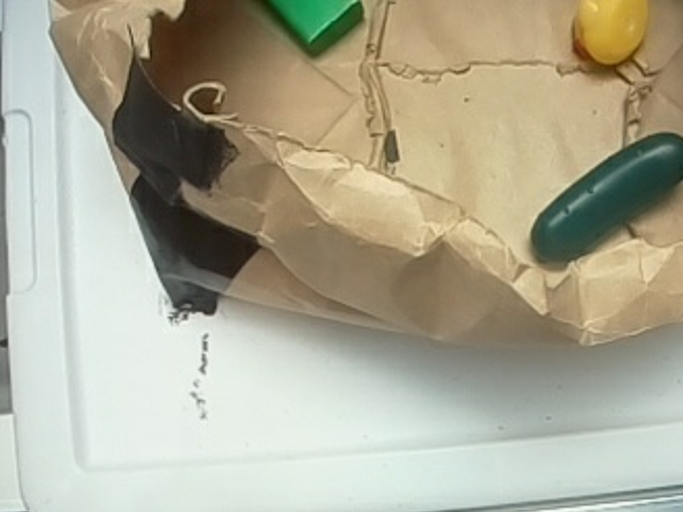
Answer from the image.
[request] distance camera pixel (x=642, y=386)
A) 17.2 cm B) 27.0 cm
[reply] B
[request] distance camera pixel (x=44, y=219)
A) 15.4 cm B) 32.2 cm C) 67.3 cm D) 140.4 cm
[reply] B
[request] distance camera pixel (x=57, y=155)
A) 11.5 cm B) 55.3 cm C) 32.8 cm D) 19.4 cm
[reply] C
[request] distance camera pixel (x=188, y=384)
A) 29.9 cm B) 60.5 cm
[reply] A
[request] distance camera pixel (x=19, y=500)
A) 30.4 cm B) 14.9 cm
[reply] A
